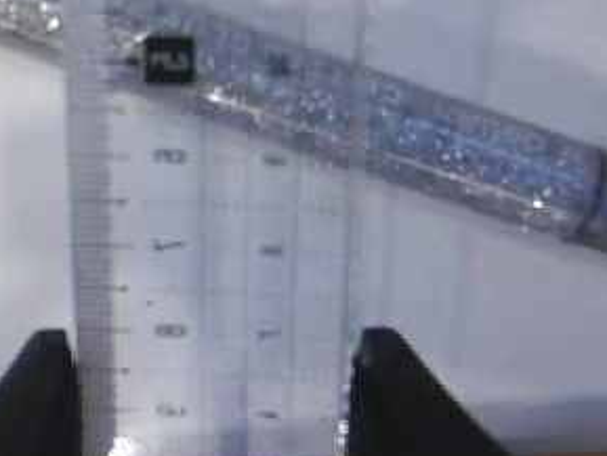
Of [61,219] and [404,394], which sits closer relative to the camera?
[404,394]

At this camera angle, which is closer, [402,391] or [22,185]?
[402,391]

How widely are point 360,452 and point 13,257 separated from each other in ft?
0.237

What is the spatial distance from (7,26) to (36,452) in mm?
62

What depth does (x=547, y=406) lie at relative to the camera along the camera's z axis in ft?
0.556

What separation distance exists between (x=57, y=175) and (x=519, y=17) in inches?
2.77

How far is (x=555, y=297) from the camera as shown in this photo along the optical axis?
162mm

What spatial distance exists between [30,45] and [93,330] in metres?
0.042

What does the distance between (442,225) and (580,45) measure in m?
0.033

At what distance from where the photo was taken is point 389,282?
0.160 meters

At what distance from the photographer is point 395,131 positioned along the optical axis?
138 millimetres

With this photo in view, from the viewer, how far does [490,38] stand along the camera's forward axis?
0.146m

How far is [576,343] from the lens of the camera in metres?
0.165

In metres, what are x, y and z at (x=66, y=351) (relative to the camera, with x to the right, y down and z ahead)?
(-0.026, 0.013, 0.112)

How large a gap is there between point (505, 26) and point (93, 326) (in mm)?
72

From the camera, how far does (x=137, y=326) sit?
11.4cm

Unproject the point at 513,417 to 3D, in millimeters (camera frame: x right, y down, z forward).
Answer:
(33, 30, 170)

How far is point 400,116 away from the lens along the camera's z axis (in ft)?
0.453

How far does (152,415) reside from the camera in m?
0.118

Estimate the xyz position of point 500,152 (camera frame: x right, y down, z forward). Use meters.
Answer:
(0.026, -0.010, 0.141)
